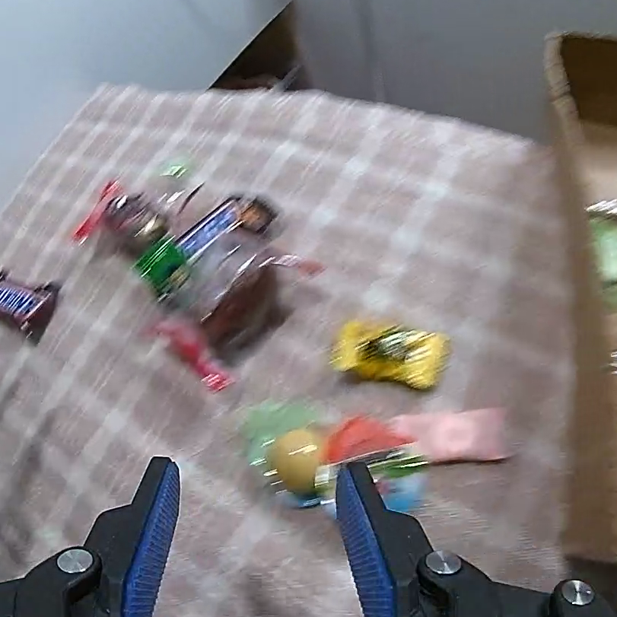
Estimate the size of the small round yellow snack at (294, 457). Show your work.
Real size ≈ 2.7 cm
Edge pixels: (294, 430), (294, 494)
Size in pixels = 494 - 430 = 64 px
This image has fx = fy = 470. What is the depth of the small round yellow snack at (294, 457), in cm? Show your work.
Depth = focal length · real size / size in pixels = 470 · 2.7 / 64 = 19.8 cm
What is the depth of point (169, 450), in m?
0.227
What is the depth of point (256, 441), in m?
0.214
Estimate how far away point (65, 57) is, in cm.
37.7
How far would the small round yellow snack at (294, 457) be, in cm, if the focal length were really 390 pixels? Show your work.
Depth = focal length · real size / size in pixels = 390 · 2.7 / 64 = 16.5 cm
